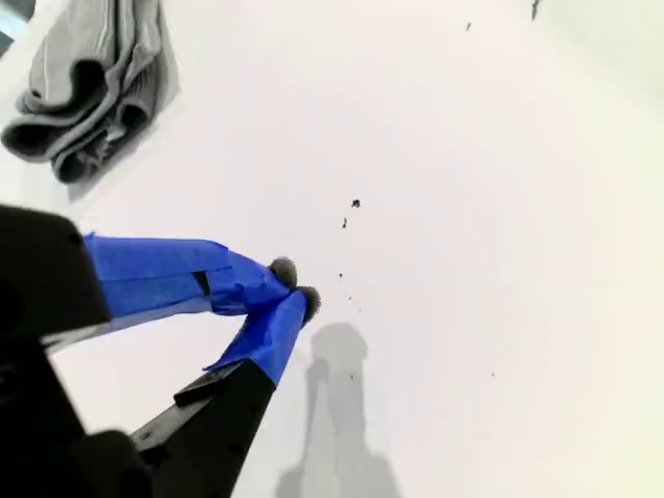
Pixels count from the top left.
Prompt: Can you tell how far the spot at pixel (532, 239) is from the camera? Roughly is fine.
Response: 13 cm

Prompt: Does the spot at pixel (291, 208) appear closer to the camera than the spot at pixel (644, 239) in this picture? Answer yes or no.
Response: no

Prompt: Say how far the spot at pixel (304, 213) is from the spot at pixel (532, 239). Roughly is fine.
Response: 9 cm

